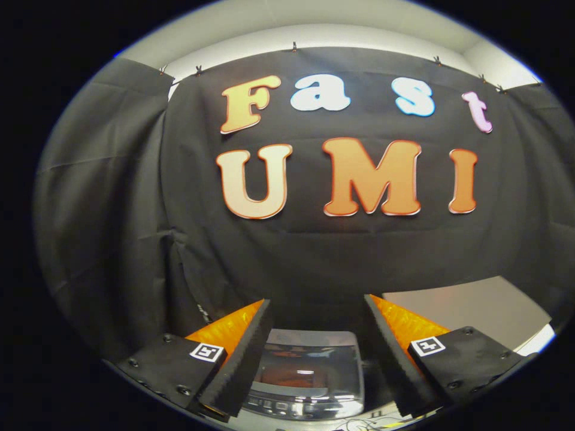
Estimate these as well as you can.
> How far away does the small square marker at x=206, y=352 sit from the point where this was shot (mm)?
64 mm.
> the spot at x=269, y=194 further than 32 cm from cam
Yes.
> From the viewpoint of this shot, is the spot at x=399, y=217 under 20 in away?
No.
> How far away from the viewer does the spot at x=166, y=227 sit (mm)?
753 mm.
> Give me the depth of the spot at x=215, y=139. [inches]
29.9 in.
